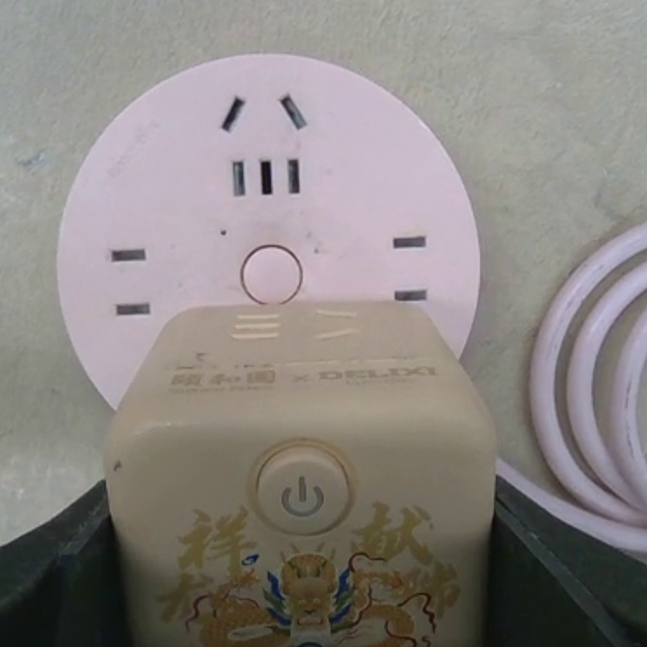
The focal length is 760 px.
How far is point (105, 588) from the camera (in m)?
0.112
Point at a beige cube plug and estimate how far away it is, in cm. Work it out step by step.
Location: (301, 442)
Edge pixels: (114, 520), (493, 501)
Span in pixels = √((493 - 114)² + (520 - 501)²) = 379 px
Actual span ≈ 5.4 cm
Distance from the camera = focal length × actual span / span in pixels = 760 × 5.4 / 379 = 10.8 cm
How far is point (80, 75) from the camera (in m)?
0.195
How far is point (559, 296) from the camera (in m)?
0.213
